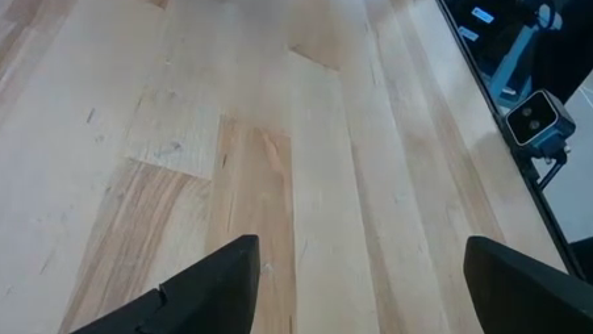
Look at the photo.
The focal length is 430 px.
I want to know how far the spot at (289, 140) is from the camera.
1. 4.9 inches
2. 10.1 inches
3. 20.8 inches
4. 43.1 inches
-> 2.
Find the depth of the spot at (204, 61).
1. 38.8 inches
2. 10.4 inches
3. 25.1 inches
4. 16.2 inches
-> 2.
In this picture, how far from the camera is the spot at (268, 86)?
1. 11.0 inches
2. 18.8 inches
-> 1.
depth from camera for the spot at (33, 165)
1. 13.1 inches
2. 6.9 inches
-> 2.
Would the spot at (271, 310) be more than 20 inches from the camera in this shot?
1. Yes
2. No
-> 2.
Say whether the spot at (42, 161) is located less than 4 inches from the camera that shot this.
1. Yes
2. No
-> 2.
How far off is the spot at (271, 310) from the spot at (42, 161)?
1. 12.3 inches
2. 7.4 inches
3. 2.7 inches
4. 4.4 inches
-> 4.
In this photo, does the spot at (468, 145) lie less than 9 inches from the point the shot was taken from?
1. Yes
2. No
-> 2.
